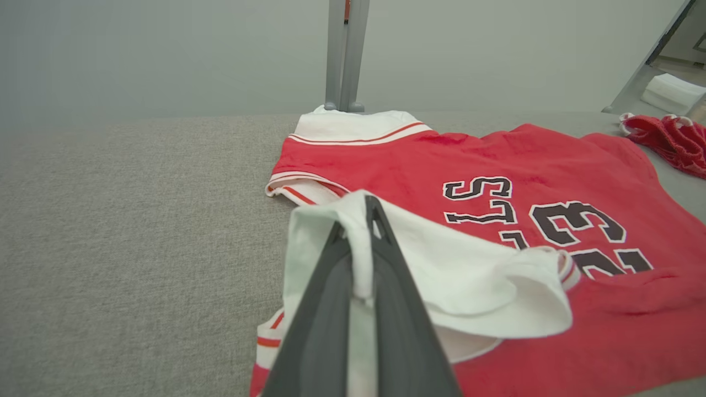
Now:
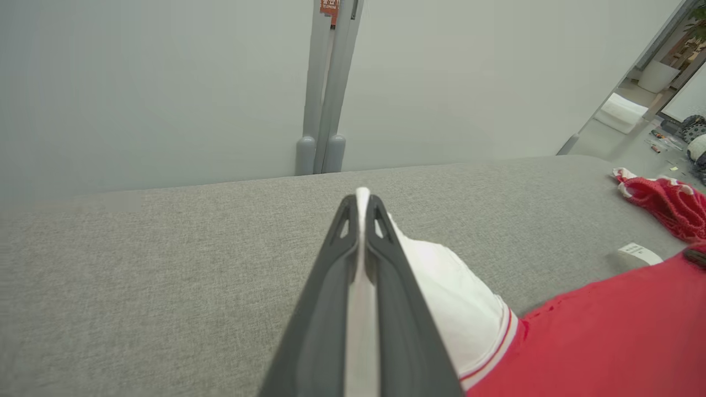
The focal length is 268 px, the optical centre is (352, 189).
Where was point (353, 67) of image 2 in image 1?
[367, 37]
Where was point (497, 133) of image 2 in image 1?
[517, 103]
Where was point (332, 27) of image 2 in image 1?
out of view
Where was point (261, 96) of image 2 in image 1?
[289, 66]
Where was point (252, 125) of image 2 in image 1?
[282, 92]
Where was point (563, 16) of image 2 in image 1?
out of view
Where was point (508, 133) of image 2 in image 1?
[529, 102]
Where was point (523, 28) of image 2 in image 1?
out of view
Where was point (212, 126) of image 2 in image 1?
[249, 93]
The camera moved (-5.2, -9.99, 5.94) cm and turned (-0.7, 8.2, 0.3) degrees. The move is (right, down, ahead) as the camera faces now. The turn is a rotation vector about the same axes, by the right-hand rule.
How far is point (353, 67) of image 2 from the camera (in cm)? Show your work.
Match in image 1: (367, 37)
Lens distortion: small
Without the rotation = (367, 37) rotated by (0.7, -8.2, -0.3) degrees = (328, 32)
Parallax in y = 32 - 67 = -35 px
Pixels from centre = 32 - 189 = -157 px
Depth = (focal length * move down - pixels from centre * move ahead) / parallax = (268 * (-9.99) - (-157) * 5.94) / (-35) = (-2677.32 - (-932.58)) / (-35) = -1744.74 / (-35) = 49.8 cm
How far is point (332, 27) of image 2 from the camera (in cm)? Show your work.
Match in image 1: out of view, so can't triangulate
Depth by eye ≈ 43.9 cm
